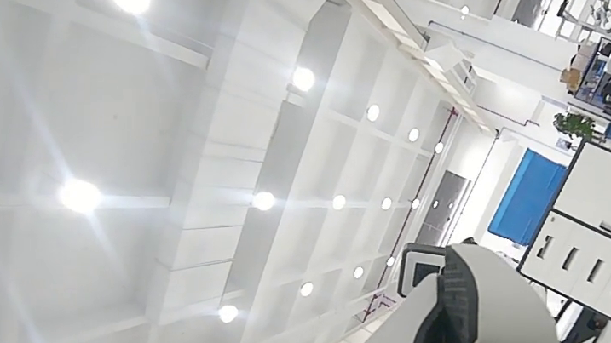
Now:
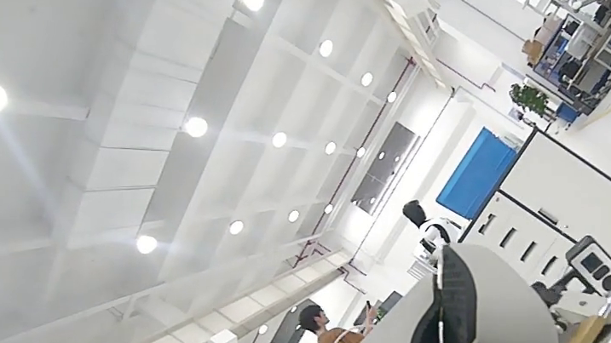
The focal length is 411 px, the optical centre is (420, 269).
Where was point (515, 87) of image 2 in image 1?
[558, 116]
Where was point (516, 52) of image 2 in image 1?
[555, 83]
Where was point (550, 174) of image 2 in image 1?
[609, 185]
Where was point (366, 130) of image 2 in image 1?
[419, 182]
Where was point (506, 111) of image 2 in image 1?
[553, 142]
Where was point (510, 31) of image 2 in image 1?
[545, 64]
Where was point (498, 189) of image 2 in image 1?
[552, 208]
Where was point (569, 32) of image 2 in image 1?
[606, 54]
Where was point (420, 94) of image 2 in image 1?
[466, 141]
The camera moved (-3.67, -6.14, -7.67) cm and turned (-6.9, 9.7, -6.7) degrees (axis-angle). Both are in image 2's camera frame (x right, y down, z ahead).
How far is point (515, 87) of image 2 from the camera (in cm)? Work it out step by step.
In image 1: (558, 116)
Lens distortion: small
With the camera's turn undone = (558, 116) rotated by (6.9, -9.7, 6.7) degrees = (509, 79)
Parallax in y = 79 - 87 = -8 px, too small to triangulate
Estimated depth ≈ 624.2 cm
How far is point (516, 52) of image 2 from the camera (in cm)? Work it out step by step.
In image 1: (555, 83)
Lens distortion: small
With the camera's turn undone = (555, 83) rotated by (6.9, -9.7, 6.7) degrees = (511, 44)
Parallax in y = 44 - 52 = -8 px, too small to triangulate
Estimated depth ≈ 536.5 cm
